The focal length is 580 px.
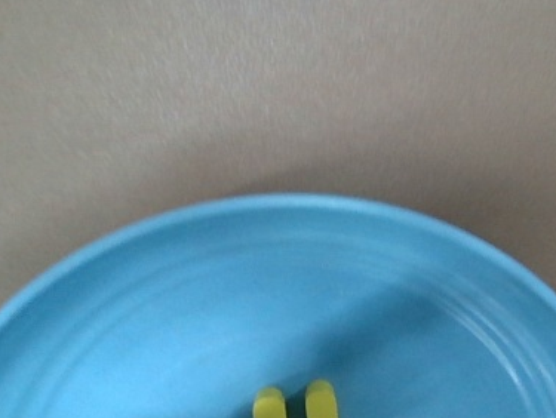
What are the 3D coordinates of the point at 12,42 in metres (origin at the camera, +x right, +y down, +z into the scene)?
(-0.068, -0.043, 0.159)

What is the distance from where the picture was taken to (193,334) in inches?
6.31

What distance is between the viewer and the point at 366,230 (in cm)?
14.8

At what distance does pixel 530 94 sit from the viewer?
0.522 feet

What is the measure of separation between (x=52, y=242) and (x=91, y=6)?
6.3 cm

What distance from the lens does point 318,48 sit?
6.24 inches

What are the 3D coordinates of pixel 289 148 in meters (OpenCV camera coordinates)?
(0.004, -0.016, 0.161)

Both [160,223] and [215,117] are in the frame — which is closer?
[160,223]

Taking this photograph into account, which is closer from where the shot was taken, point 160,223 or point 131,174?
point 160,223

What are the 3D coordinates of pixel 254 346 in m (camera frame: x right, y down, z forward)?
(-0.007, 0.039, 0.161)

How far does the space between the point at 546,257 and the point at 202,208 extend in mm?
102

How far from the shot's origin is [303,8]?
15.7 cm

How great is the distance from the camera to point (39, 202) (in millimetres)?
163

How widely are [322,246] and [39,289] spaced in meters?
0.070

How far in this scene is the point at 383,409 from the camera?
0.162 m

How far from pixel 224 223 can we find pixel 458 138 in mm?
70

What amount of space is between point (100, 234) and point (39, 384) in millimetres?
43

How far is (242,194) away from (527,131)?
0.272ft

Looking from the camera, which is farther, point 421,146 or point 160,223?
point 421,146

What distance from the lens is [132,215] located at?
0.163 meters

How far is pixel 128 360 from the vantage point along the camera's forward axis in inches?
6.34
